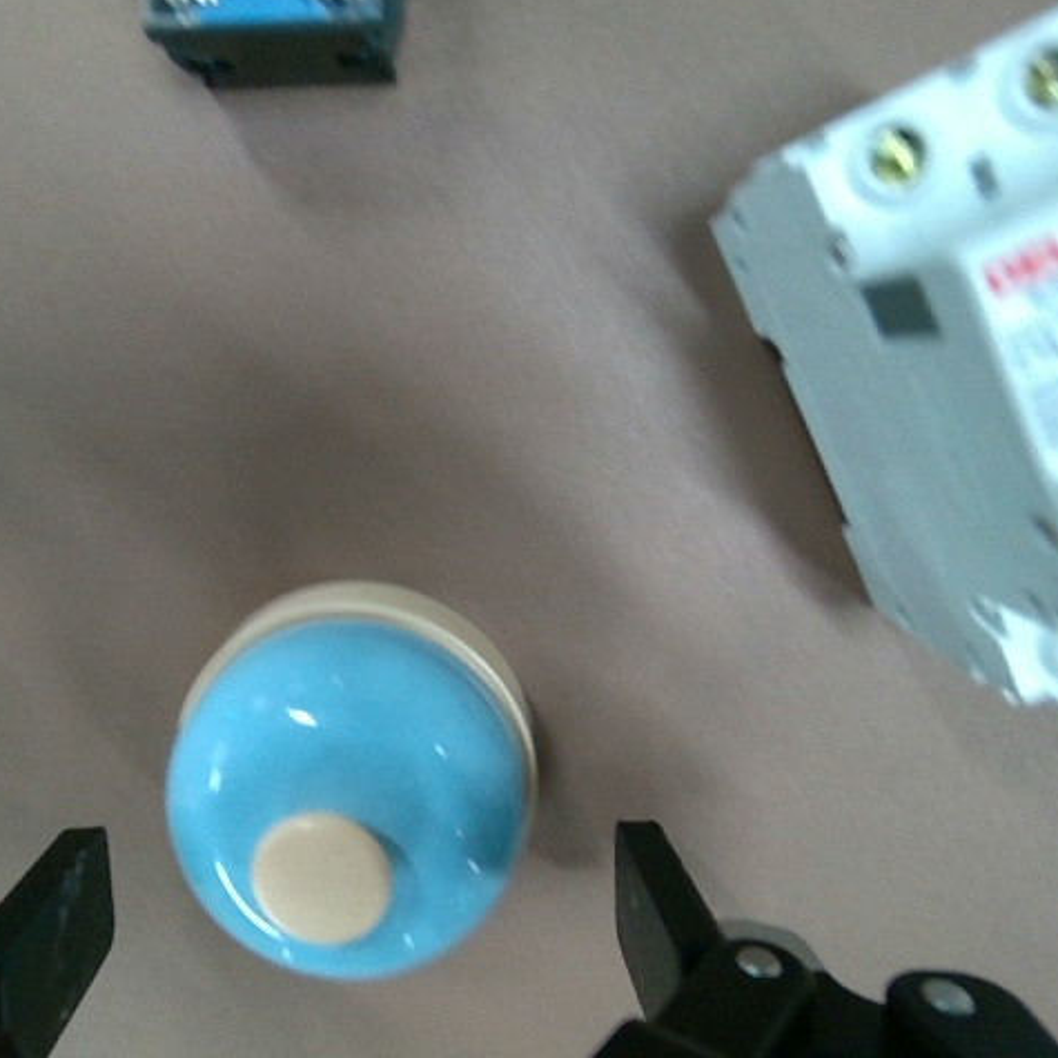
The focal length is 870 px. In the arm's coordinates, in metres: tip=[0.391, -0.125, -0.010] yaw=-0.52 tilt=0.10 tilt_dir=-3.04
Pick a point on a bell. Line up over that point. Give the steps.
Bell: pixel (350, 807)
Where the gripper would land: (362, 840)
Error right in the picture: about 0.004 m
Error up in the picture: about 0.027 m
Picture right, in the arm's axes = (cos(yaw), sin(yaw)) = (cos(-0.52), sin(-0.52)) = (0.868, -0.497)
Picture up, in the arm's axes = (-sin(yaw), cos(yaw)) = (0.497, 0.868)
Move = error right * picture right + error up * picture up = 0.004 * (0.868, -0.497) + 0.027 * (0.497, 0.868) = (0.017, 0.021) m
Target = tip + move = (0.391, -0.125) + (0.017, 0.021) = (0.408, -0.104) m
Length of the move = sqrt(0.017^2 + 0.021^2) = 0.027 m
Already lined up (within 0.02 m)? 0.027 >= 0.02, so no
